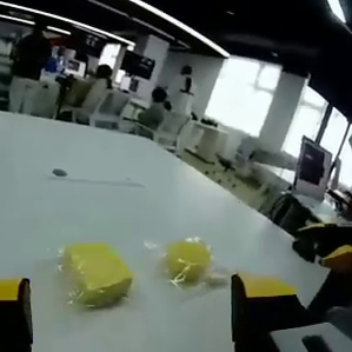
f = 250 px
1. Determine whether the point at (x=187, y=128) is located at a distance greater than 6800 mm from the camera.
No
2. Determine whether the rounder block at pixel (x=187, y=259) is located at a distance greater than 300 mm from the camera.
Yes
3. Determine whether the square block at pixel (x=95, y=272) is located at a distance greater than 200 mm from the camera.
Yes
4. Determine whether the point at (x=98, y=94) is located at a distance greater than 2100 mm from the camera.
Yes
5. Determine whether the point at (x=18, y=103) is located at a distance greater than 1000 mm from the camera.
Yes
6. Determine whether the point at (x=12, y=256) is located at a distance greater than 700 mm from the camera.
No
